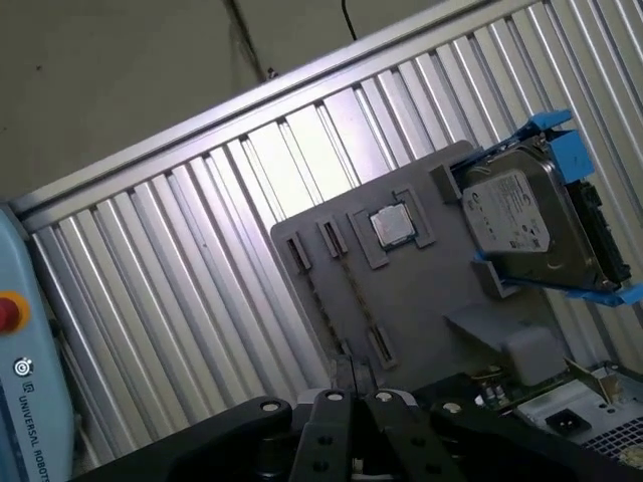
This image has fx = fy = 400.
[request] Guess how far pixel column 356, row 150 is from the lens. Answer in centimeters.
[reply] Approximately 37.4cm.
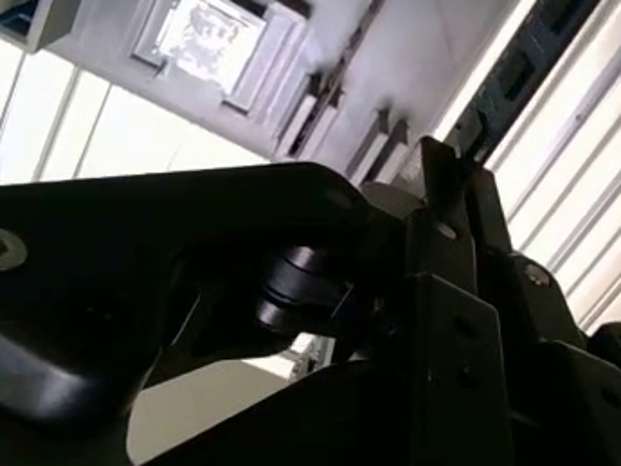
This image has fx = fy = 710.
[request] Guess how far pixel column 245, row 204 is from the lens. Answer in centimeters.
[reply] Approximately 10.0cm.
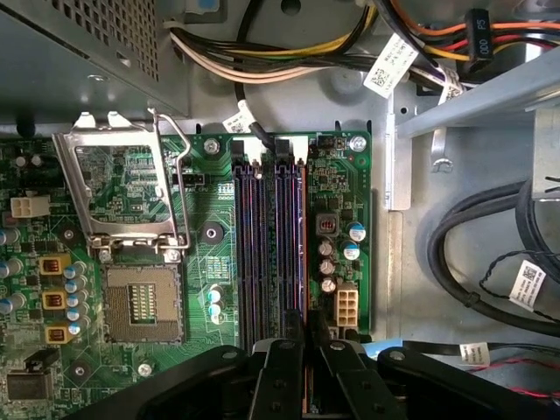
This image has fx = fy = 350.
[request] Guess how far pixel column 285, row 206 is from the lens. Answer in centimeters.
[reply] Approximately 16.3cm.
